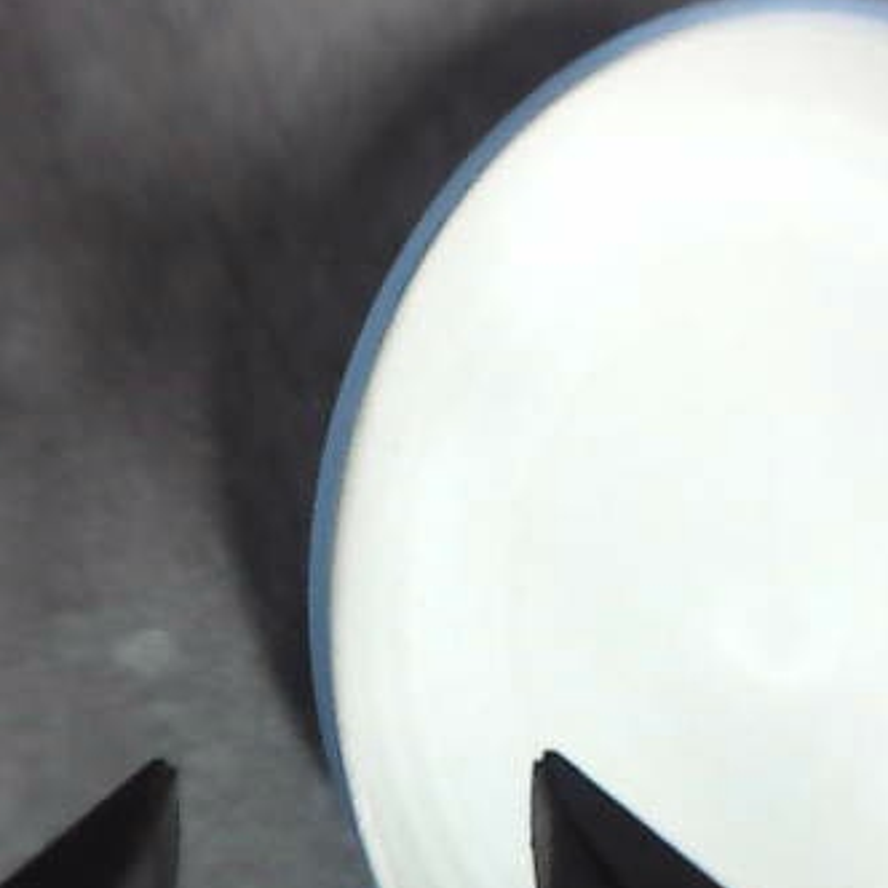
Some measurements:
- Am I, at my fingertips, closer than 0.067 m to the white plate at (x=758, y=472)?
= no
